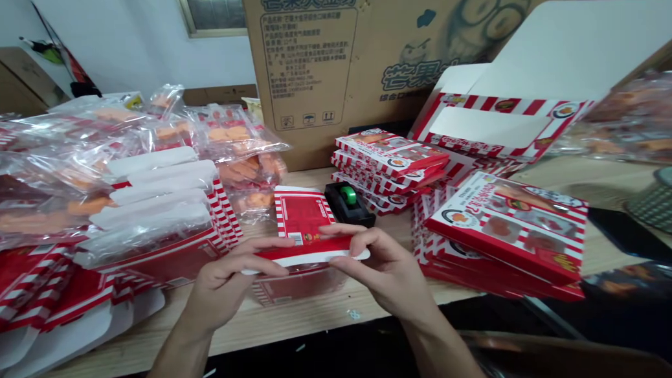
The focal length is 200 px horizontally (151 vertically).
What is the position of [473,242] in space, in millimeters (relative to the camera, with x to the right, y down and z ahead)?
(157, 83, 304)

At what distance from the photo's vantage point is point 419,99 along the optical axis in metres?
0.59

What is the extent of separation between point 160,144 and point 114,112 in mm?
173

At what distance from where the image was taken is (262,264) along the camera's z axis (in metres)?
0.17

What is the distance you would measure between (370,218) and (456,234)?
0.527 ft

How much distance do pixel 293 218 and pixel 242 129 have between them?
0.29 m

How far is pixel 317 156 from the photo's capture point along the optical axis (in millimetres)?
645

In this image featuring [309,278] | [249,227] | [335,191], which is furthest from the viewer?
[335,191]

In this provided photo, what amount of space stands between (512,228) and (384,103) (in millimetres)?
437

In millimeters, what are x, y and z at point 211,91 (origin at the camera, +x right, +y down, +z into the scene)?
(-1131, -1208, 1598)

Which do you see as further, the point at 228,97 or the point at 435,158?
the point at 228,97

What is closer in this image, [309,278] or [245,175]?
[309,278]

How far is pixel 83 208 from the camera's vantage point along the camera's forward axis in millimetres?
246

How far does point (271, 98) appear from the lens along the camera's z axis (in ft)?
1.38

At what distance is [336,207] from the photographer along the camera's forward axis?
0.49 m

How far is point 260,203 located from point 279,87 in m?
0.35

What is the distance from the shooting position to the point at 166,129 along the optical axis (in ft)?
1.21

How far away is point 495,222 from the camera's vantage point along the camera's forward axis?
32.8cm

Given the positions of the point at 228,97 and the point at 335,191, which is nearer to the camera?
the point at 335,191

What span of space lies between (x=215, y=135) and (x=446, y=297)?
0.56 m

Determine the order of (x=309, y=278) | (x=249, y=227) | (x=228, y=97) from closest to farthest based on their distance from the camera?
(x=309, y=278)
(x=249, y=227)
(x=228, y=97)

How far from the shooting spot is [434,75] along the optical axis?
55.3cm

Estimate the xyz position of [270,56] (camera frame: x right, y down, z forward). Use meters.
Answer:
(-0.122, -0.342, 0.356)
